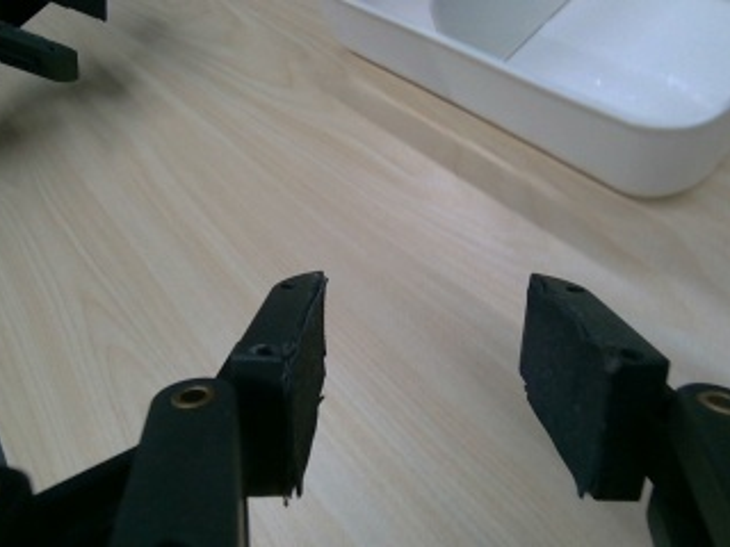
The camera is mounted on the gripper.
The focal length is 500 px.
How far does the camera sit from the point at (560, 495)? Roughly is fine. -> 15 cm
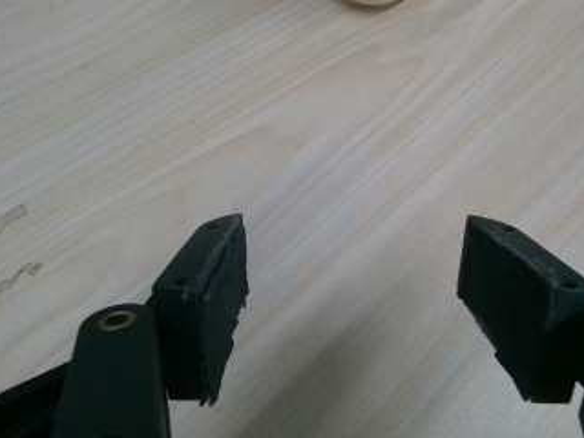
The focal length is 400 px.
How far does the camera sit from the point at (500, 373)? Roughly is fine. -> 13 cm
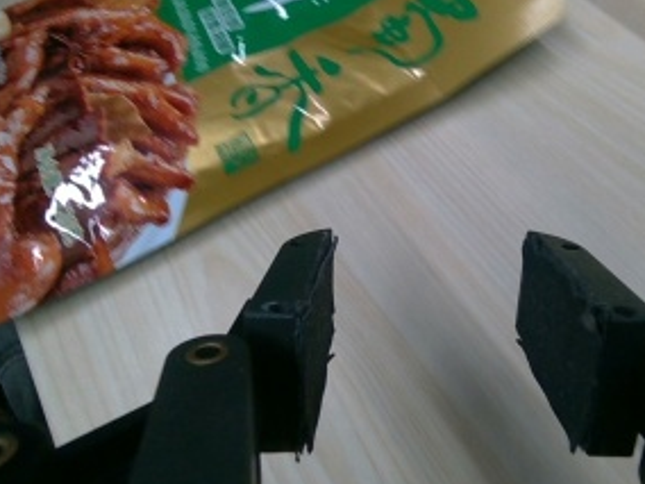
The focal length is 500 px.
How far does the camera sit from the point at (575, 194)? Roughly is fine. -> 15 cm
